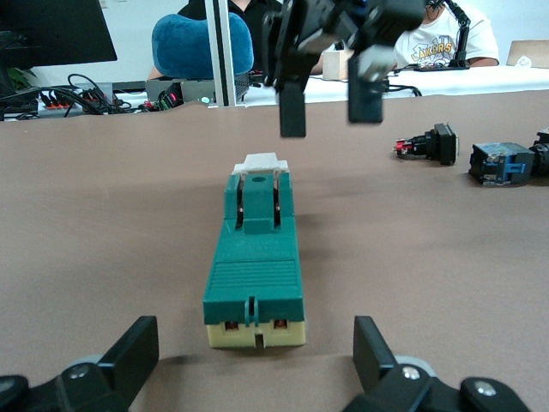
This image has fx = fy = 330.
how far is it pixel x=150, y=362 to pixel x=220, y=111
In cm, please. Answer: ~60.4 cm
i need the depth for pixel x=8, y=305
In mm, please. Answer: ~185 mm
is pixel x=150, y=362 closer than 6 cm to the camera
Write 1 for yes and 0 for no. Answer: 0
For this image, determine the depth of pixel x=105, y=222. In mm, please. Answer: ~269 mm
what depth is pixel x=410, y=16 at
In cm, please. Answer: ~17.9 cm
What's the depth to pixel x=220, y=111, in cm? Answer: ~68.1 cm
